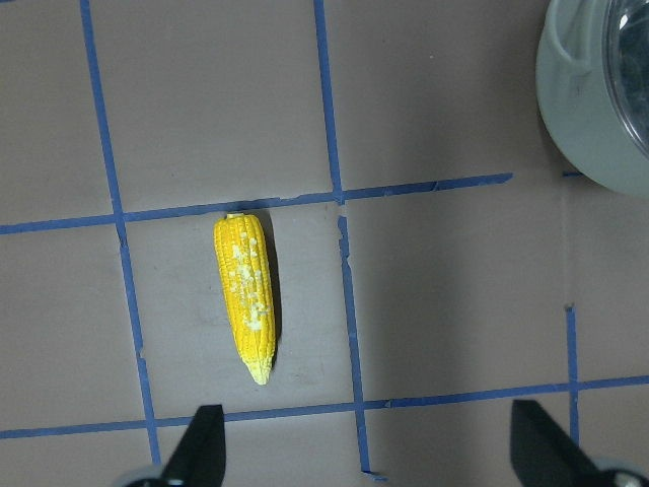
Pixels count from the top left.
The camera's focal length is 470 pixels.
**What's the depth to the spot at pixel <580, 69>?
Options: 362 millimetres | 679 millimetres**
362 millimetres

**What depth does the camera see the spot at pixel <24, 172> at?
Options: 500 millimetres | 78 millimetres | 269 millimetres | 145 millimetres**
500 millimetres

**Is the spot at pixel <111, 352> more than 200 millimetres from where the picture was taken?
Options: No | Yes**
Yes

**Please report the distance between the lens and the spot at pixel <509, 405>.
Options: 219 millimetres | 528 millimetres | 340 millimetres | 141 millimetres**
528 millimetres

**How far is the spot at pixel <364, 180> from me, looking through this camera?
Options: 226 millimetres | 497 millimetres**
497 millimetres

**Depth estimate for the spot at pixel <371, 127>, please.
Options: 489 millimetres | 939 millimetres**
489 millimetres

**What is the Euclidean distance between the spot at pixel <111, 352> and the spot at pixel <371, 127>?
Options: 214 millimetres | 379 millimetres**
379 millimetres

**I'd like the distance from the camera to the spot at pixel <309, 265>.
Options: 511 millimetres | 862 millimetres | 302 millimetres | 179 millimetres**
511 millimetres

